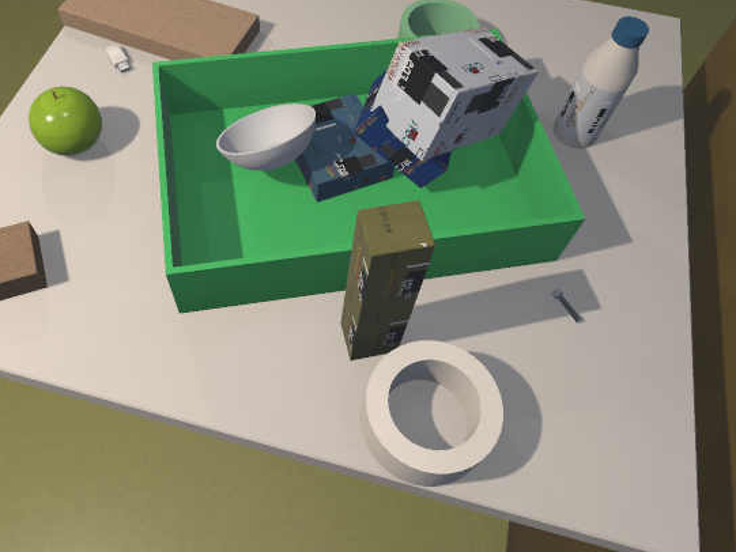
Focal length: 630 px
**Question:** Compare the depth of the spot at pixel (113, 56) and the spot at pixel (450, 131). Which is farther?
**Answer:** spot at pixel (113, 56)

**Question:** Which has the larger distance to the camera, the spot at pixel (53, 7) or the bowl at pixel (267, 135)?
**Answer:** spot at pixel (53, 7)

**Question:** What depth does the camera see the box at pixel (340, 152) at (m)? Leave out the unit.
**Answer:** 0.661

